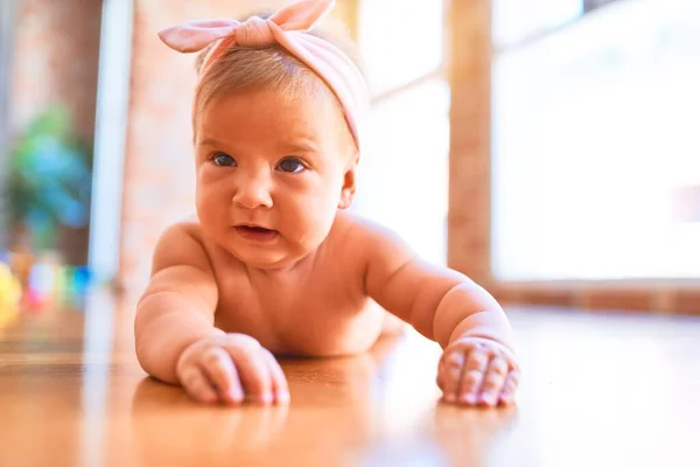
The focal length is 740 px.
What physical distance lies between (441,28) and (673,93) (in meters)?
1.74

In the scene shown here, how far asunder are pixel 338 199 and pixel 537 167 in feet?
7.69

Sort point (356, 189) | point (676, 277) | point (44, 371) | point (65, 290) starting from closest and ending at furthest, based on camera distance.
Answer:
point (44, 371) → point (356, 189) → point (676, 277) → point (65, 290)

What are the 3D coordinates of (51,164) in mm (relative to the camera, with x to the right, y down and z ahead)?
(-2427, -565, 6066)

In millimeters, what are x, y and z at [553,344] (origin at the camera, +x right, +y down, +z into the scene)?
(376, 206, 1376)

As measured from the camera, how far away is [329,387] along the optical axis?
0.80 m

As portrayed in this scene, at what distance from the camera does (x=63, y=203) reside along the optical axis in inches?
239

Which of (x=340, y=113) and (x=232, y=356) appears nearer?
(x=232, y=356)

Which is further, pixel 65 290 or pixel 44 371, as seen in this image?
pixel 65 290

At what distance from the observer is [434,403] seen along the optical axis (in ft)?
2.33

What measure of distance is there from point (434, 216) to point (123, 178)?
232 centimetres

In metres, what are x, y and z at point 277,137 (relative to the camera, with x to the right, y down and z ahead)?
(-0.09, -0.12, 0.90)

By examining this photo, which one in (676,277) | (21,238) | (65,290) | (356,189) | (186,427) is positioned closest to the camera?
(186,427)

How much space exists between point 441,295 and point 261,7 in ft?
15.1

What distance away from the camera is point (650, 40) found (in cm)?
261

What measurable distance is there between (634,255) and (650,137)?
0.42 m

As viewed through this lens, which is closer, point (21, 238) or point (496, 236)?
point (496, 236)

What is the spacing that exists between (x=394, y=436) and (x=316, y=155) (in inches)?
18.2

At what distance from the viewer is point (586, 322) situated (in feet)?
6.81

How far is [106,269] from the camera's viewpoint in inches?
231

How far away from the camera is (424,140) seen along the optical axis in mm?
4340

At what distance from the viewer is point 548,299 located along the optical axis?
120 inches

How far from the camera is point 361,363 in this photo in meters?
1.05
